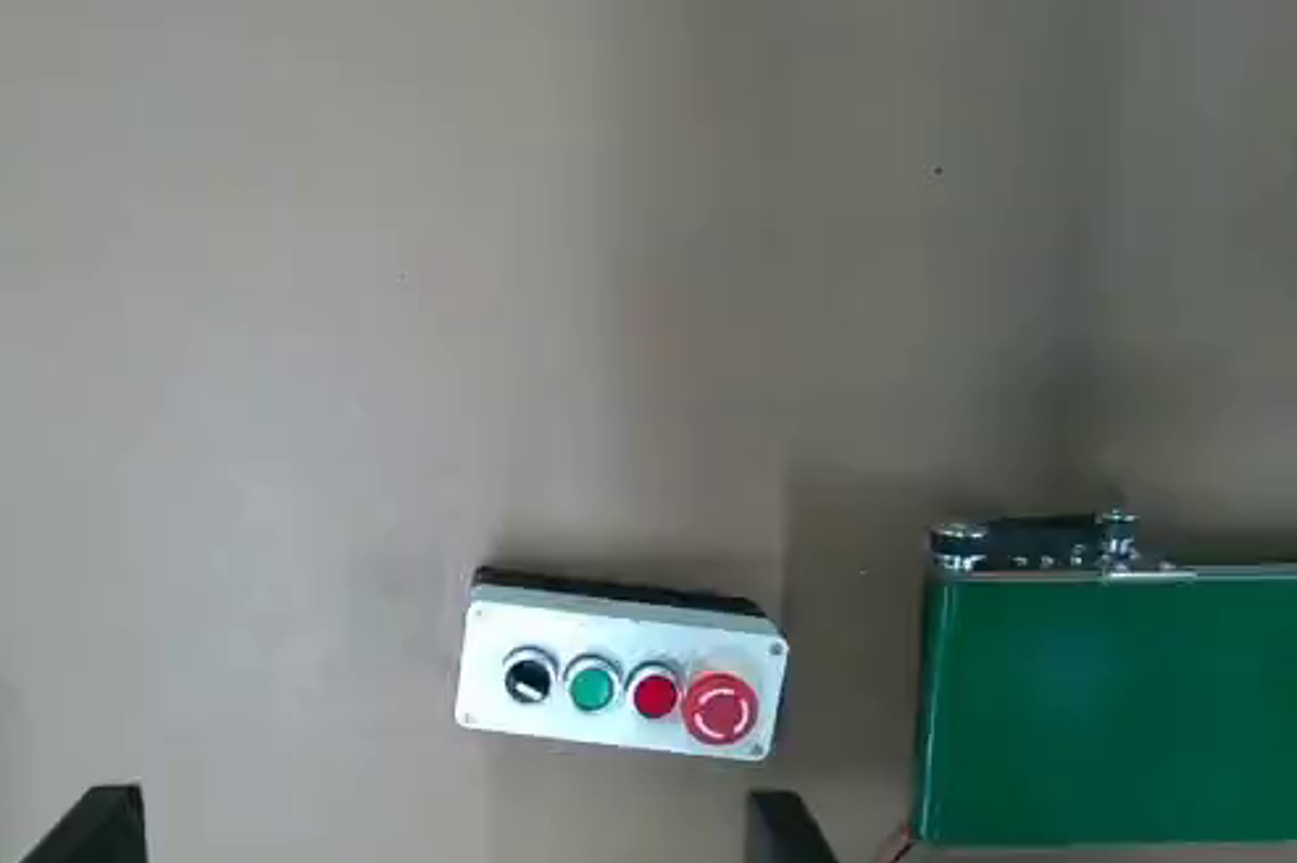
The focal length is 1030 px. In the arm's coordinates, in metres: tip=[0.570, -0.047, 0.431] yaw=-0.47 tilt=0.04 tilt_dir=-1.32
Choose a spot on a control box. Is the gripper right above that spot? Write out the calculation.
Control box: pixel (569, 659)
Going straight down, the gripper lands at: (486, 446)
Error right in the image ≈ 0.044 m
Error up in the image ≈ -0.104 m
Image right, in the arm's axes = (cos(yaw), sin(yaw)) = (cos(-0.47), sin(-0.47)) = (0.892, -0.453)
Image up, in the arm's axes = (-sin(yaw), cos(yaw)) = (0.453, 0.892)
Move = error right × image right + error up × image up = 0.044 × (0.892, -0.453) + (-0.104) × (0.453, 0.892) = (-0.008, -0.113) m
New position = tip + move = (0.570, -0.047) + (-0.008, -0.113) = (0.562, -0.160) m
Distance to move = √((-0.008)² + (-0.113)²) = 0.113 m
Lined up (within 0.02 m)? 0.113 ≥ 0.02, so no
